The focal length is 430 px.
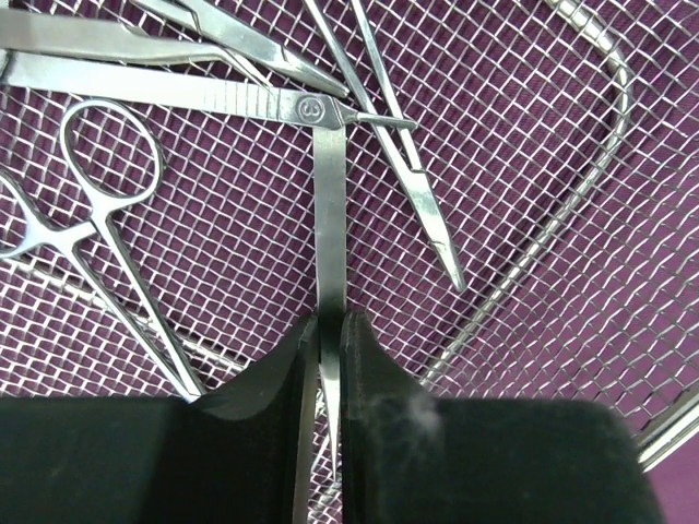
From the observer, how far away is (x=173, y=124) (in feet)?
0.41

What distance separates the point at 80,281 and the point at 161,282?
2.7 cm

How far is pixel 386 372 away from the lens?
89 millimetres

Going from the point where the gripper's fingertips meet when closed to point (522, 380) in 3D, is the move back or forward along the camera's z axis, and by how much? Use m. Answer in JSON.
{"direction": "forward", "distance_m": 0.019}

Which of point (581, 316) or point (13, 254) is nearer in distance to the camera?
point (13, 254)

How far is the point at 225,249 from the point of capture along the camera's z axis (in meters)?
0.14

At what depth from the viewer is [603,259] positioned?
14.8 centimetres

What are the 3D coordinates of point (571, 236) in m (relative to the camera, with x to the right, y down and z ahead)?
(0.074, -0.011, 0.145)

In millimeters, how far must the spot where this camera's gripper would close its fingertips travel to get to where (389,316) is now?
21

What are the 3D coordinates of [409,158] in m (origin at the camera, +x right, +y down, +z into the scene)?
(0.017, -0.033, 0.128)

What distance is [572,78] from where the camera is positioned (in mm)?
124

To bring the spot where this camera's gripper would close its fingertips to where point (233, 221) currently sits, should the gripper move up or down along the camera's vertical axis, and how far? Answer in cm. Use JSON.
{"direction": "up", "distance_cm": 3.4}

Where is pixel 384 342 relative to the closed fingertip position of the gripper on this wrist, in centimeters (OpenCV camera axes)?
(1.9, 1.0, 1.3)

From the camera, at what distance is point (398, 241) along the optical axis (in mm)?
144

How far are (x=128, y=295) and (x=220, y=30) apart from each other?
0.300ft

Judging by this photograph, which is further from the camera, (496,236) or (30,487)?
(496,236)

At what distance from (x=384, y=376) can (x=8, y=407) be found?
65mm

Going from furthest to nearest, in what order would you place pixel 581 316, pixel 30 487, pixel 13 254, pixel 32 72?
pixel 581 316
pixel 13 254
pixel 32 72
pixel 30 487

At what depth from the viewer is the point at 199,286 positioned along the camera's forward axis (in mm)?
147

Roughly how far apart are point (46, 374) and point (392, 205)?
0.14 metres

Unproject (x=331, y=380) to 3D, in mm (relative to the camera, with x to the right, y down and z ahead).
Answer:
(-8, 40, 151)

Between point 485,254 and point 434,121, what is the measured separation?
0.05m

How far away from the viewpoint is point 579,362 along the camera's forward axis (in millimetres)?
168

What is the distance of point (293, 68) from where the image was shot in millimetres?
117

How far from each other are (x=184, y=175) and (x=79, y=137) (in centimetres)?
3.1

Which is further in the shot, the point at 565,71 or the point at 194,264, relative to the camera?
the point at 194,264

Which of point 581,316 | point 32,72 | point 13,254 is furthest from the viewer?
point 581,316
